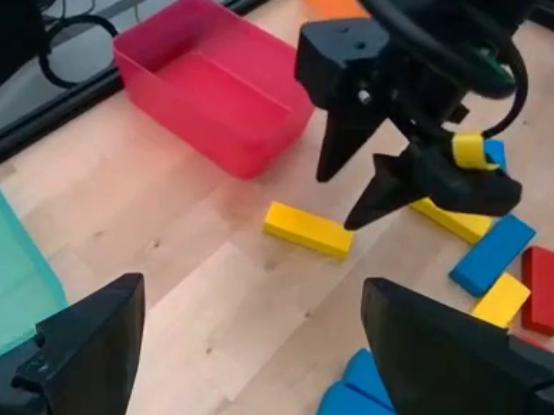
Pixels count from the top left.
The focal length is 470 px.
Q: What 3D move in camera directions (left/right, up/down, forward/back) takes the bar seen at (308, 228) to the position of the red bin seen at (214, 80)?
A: left 80 millimeters, then up 161 millimeters, then forward 113 millimeters
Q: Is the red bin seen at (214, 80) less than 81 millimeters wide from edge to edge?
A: no
